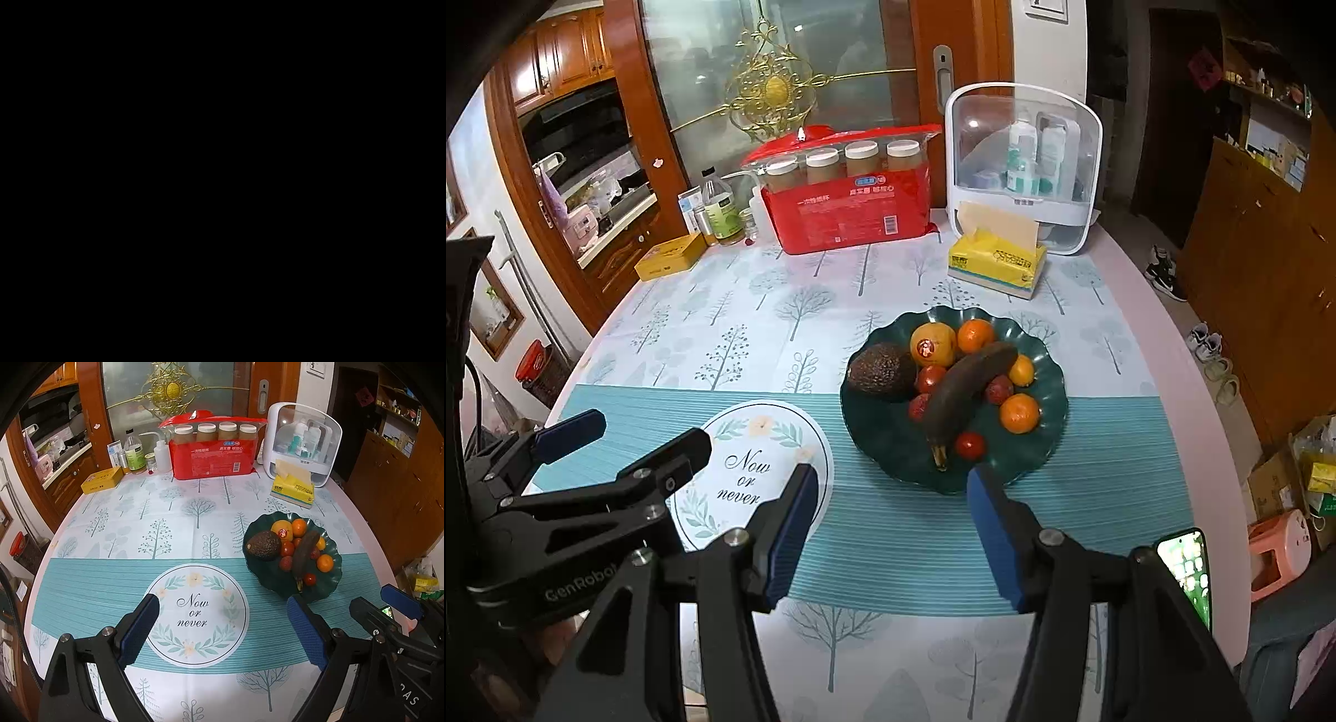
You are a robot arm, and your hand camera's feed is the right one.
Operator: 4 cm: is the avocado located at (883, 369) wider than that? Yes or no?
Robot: yes
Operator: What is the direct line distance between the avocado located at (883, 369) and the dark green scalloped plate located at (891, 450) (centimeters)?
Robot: Around 7.8 cm.
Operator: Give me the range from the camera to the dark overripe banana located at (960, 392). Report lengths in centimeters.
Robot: The dark overripe banana located at (960, 392) sits about 30.3 cm away.
